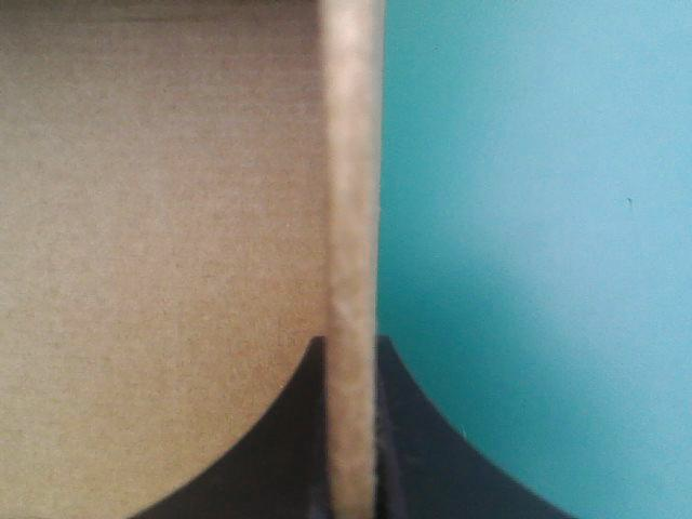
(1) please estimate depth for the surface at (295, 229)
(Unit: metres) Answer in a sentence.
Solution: In this image, the depth of the surface at (295, 229) is roughly 0.153 metres.
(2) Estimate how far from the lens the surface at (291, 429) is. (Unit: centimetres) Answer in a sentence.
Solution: Seen from the camera, the surface at (291, 429) lies at a depth of 8.1 centimetres.
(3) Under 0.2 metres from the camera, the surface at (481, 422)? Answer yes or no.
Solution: no
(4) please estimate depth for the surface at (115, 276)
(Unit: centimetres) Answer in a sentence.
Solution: The surface at (115, 276) has a depth from the camera of 15.9 centimetres.
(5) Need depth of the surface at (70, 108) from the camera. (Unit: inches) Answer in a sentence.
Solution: From the lens, the surface at (70, 108) is about 6.0 inches away.
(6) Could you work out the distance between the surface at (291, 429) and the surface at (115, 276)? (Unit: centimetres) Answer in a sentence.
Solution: The real-world distance between the surface at (291, 429) and the surface at (115, 276) is approximately 10.0 centimetres.
